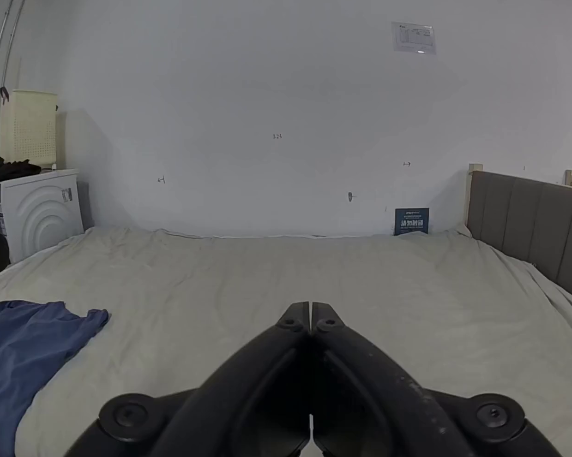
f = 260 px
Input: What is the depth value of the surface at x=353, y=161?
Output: 114.1 centimetres
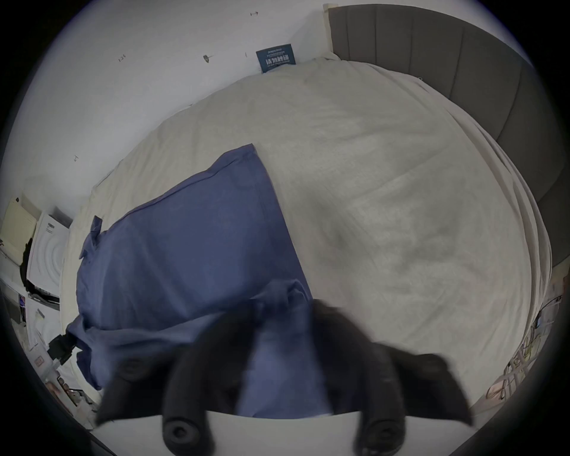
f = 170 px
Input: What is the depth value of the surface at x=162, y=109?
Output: 54.4 centimetres
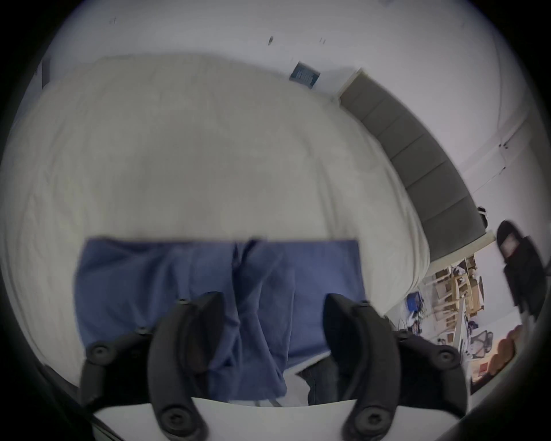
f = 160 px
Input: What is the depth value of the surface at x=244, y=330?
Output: 15.4 centimetres
